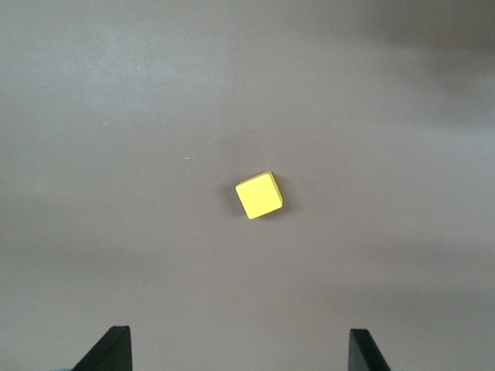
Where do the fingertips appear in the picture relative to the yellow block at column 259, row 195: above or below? Below.
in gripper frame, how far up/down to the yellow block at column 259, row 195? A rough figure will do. Up 0.03 metres.
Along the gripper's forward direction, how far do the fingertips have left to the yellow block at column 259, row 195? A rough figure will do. Around 0.34 metres.
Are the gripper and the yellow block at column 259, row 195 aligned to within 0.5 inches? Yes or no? No.
